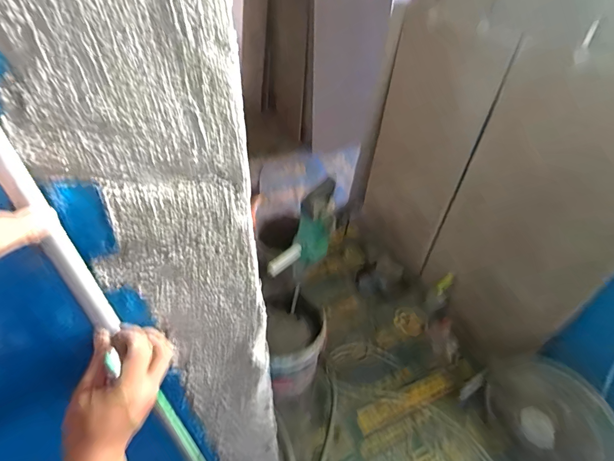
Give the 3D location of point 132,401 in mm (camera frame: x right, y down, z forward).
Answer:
(-175, 171, 344)

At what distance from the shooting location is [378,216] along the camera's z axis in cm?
193.5

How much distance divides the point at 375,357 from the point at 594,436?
771mm

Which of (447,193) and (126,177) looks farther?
(447,193)

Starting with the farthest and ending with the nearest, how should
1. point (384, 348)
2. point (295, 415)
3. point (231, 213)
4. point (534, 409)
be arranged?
point (384, 348) > point (295, 415) > point (534, 409) > point (231, 213)

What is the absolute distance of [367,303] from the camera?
164.3 centimetres

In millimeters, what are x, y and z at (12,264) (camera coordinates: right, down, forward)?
(-260, 30, 301)

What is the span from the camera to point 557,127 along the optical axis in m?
1.178

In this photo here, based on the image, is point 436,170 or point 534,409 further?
point 436,170

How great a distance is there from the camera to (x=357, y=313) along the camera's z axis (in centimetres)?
163.5

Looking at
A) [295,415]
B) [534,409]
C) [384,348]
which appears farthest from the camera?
[384,348]

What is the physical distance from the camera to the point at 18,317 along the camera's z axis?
0.328 meters

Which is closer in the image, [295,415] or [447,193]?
[295,415]

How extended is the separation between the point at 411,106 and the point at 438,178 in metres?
0.401

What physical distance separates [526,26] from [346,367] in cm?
148.7

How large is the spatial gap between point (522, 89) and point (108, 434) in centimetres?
153.9

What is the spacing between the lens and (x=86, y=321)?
0.357m

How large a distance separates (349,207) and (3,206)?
1915mm

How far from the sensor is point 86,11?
0.208m

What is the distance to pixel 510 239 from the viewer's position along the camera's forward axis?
1.284 metres

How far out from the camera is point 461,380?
132.7cm

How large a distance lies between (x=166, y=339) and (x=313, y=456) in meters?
1.091

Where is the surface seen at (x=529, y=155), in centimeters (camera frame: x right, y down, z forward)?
(81.4, -27.6, 125.1)
